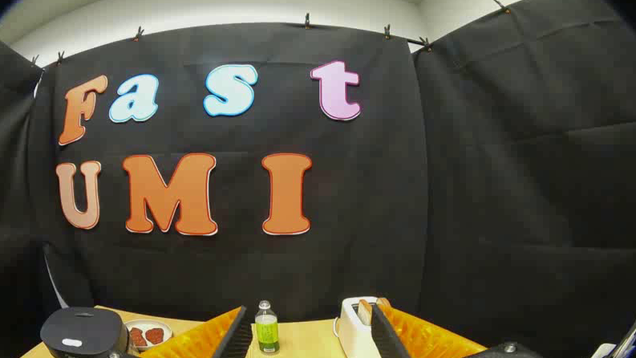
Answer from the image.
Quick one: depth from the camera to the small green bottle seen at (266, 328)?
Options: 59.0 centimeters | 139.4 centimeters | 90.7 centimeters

59.0 centimeters

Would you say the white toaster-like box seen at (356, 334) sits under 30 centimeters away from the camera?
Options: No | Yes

No

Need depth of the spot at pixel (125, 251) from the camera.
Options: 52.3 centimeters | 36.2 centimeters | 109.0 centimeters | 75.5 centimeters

75.5 centimeters

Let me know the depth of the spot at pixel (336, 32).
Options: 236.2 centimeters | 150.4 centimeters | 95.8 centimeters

95.8 centimeters

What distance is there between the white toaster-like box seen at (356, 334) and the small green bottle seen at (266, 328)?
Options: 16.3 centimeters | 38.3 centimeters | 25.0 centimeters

25.0 centimeters

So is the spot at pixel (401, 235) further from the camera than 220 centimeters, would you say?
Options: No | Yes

No

